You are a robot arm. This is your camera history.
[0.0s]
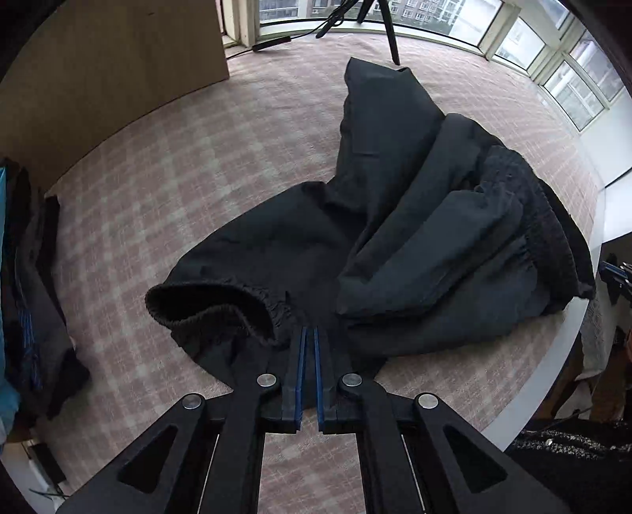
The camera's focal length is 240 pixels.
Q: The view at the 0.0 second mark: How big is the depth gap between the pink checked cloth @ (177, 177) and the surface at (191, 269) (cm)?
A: It's 5.4 centimetres farther away.
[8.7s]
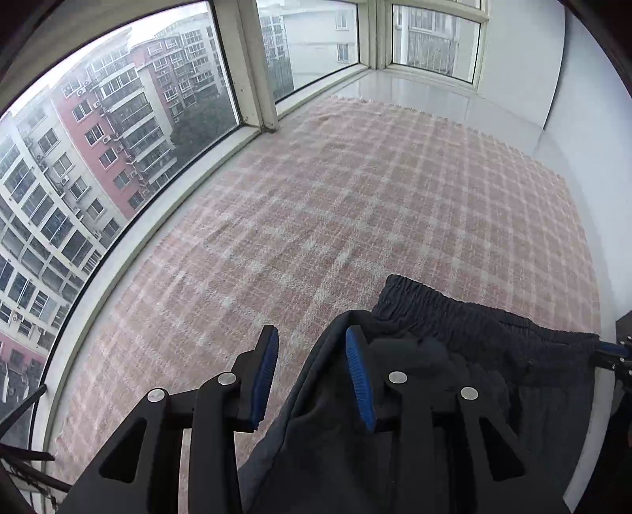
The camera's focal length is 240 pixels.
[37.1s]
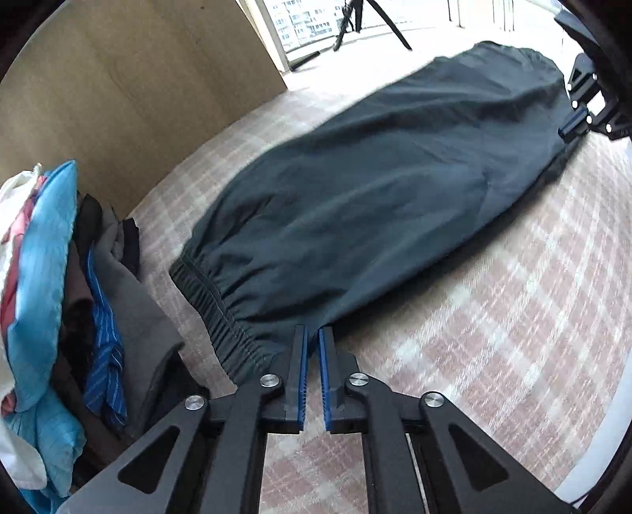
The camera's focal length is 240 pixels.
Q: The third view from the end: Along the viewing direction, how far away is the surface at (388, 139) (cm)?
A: About 15.9 centimetres.
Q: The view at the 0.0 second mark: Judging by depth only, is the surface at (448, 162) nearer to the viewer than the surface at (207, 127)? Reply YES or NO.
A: YES
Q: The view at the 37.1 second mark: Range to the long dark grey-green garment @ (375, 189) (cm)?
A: I'd say 15.4 centimetres.
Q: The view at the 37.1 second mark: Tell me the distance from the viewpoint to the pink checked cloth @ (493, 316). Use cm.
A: I'd estimate 12.3 centimetres.
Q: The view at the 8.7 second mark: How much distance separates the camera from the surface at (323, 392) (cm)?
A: The camera is 17.9 centimetres from the surface at (323, 392).
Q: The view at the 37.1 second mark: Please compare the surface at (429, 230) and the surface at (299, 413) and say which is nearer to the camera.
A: The surface at (299, 413) is nearer the lens.
